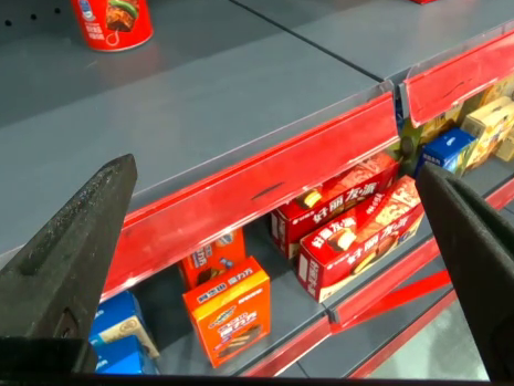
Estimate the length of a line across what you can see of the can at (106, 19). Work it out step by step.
Physical size ~ 6.1 cm
Opposite edges: (77, 19), (149, 19)
Size in pixels = 149 - 77 = 72 px
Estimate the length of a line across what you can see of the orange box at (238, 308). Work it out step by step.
Physical size ~ 10.1 cm
Opposite edges: (197, 332), (269, 292)
Size in pixels = sqrt((269 - 197)**2 + (332 - 292)**2) = 82 px
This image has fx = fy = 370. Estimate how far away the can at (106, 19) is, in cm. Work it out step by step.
Distance = focal length * physical size / size in pixels = 370 * 6.1 / 72 = 31.3 cm
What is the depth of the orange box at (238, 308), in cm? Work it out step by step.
Distance = focal length * physical size / size in pixels = 370 * 10.1 / 82 = 45.6 cm
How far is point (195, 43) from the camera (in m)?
0.343
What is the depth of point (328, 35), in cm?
33.8
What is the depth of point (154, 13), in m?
0.396
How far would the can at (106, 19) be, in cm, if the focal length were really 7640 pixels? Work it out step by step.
Distance = focal length * physical size / size in pixels = 7640 * 6.1 / 72 = 647.3 cm
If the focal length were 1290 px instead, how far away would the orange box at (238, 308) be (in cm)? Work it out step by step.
Distance = focal length * physical size / size in pixels = 1290 * 10.1 / 82 = 158.9 cm
